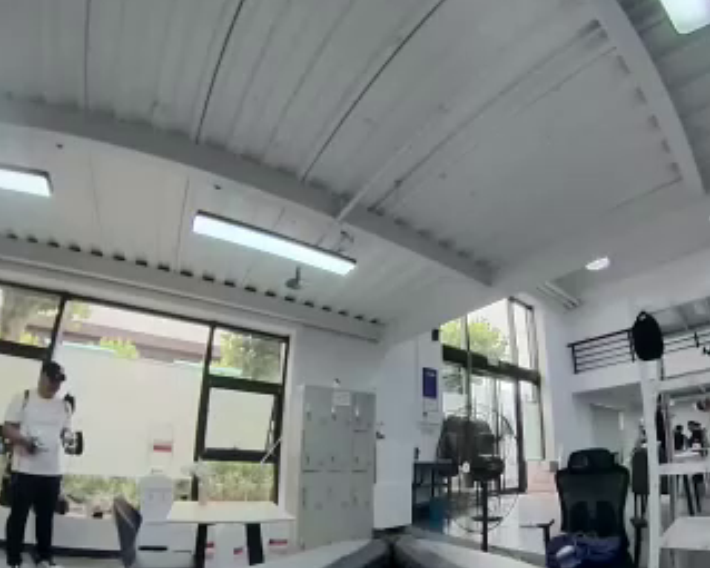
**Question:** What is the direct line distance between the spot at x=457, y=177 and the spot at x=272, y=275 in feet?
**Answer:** 7.6 feet

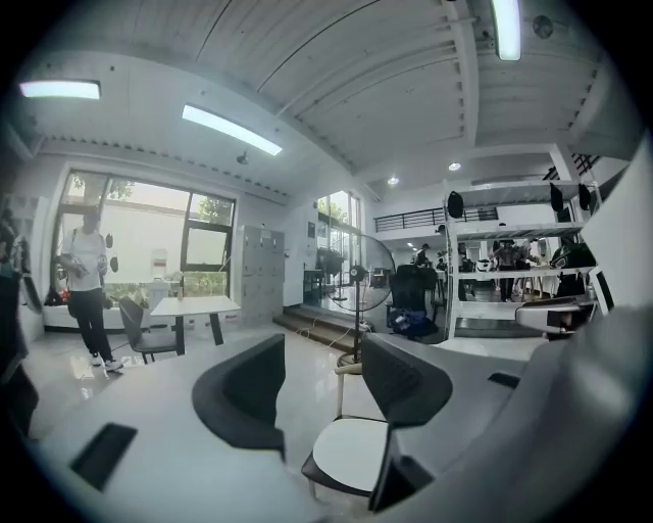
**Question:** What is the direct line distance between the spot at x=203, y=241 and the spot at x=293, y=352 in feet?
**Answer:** 9.4 feet

